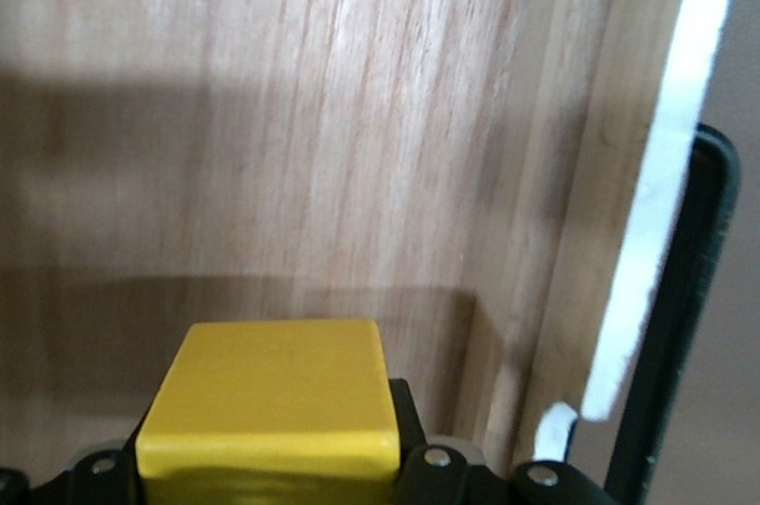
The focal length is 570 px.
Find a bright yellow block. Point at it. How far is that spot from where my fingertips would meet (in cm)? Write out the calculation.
Where the fingertips would meet: pixel (285, 406), depth ≈ 16.4 cm
Bright yellow block: pixel (268, 440), depth ≈ 11.3 cm
Forward = object depth − fingertip depth = 11.3 − 16.4 = -5.1 cm
Right of the fingertips ≈ 0.0 cm
Down from the fingertips ≈ -1.2 cm
Total distance = √(forward² + right² + down²) = √((-5.1)² + 0.0² + (-1.2)²) = 5.2 cm
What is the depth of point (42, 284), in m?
0.20
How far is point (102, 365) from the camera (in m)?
0.21
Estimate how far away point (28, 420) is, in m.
0.22
